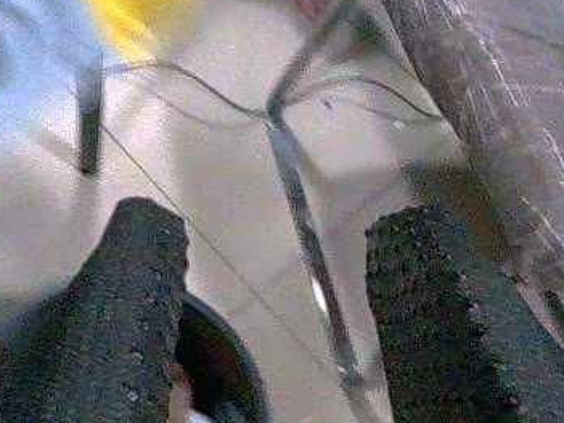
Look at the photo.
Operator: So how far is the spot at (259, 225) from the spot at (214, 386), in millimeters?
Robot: 361 mm
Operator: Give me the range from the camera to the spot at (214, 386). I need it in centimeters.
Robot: 62.4 cm
